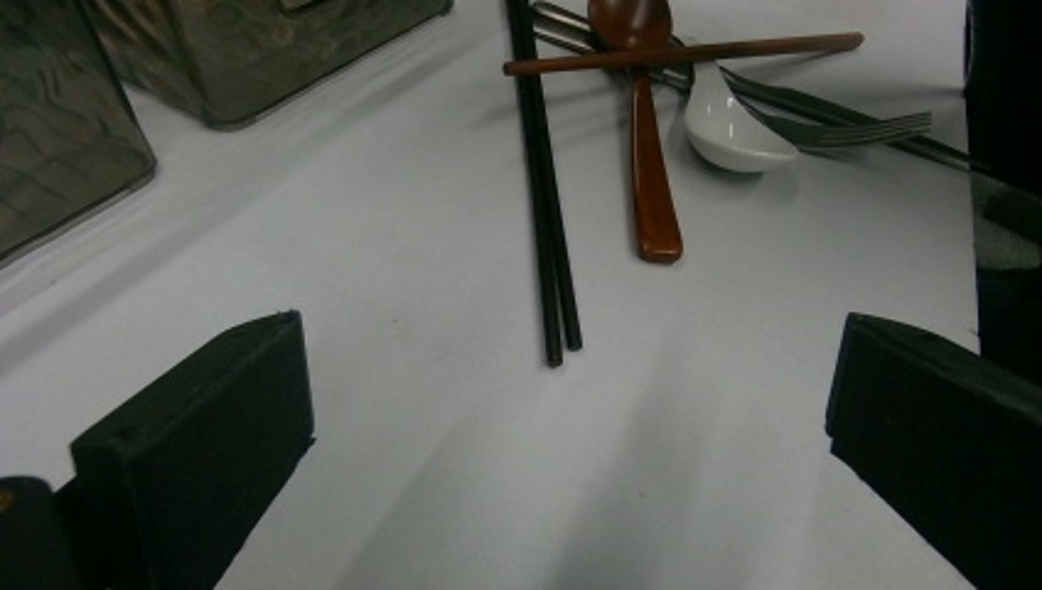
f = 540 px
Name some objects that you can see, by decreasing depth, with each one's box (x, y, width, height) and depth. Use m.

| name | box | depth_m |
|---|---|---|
| metal fork | [533, 2, 398, 153] | 0.274 |
| brown wooden spoon | [587, 0, 96, 263] | 0.247 |
| white ceramic spoon | [683, 61, 116, 111] | 0.219 |
| translucent plastic container | [88, 0, 364, 128] | 0.178 |
| black chopstick | [506, 0, 76, 366] | 0.175 |
| translucent plastic container | [0, 0, 155, 263] | 0.149 |

